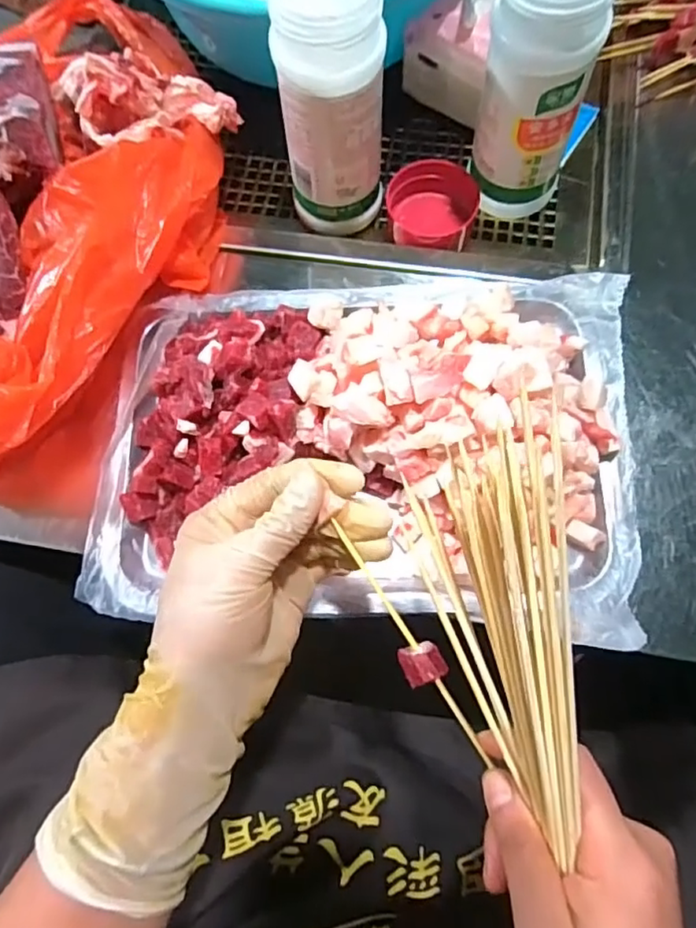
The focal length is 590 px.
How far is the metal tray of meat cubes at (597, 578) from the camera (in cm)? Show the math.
Edge pixels: (103, 459), (634, 459)
Real size ≈ 30.7 cm
Apparent size = 634 - 103 = 531 px
Distance from the camera = focal length * real size / apparent size = 590 * 30.7 / 531 = 34.1 cm
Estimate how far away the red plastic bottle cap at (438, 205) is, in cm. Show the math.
Edge pixels: (385, 205), (479, 205)
Real size ≈ 6.8 cm
Apparent size = 479 - 385 = 94 px
Distance from the camera = focal length * real size / apparent size = 590 * 6.8 / 94 = 42.7 cm
